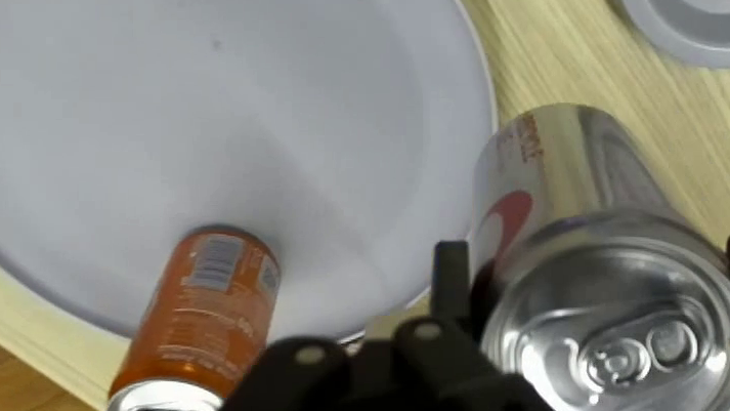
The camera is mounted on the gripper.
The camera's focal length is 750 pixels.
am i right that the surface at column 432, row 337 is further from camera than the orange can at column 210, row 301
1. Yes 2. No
2.
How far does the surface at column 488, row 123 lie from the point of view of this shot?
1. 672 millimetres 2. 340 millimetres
2.
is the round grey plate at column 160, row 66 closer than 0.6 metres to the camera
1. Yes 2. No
1.
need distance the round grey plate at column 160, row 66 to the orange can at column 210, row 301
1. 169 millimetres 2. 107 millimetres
2.
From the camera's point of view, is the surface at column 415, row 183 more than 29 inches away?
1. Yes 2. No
2.
